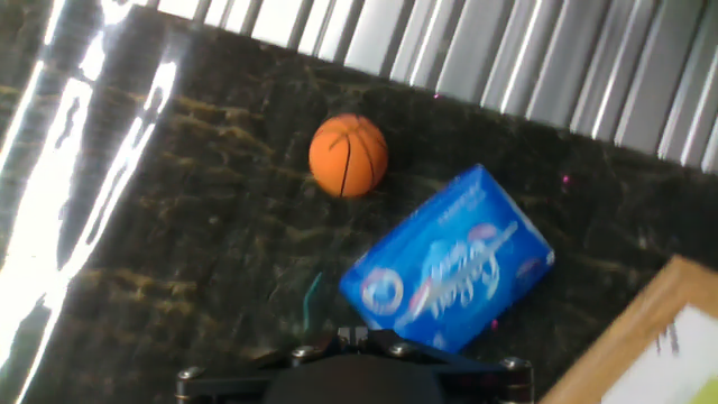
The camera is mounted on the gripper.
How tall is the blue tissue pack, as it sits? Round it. It's 0.05 metres tall.
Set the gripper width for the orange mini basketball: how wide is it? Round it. It measures about 0.06 metres.
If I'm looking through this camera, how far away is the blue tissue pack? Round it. That's 0.37 metres.
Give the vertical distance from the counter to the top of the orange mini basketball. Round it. Its top is 0.06 metres up.
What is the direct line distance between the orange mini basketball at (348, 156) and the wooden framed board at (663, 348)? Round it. I get 0.28 metres.
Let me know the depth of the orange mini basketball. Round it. About 0.36 metres.
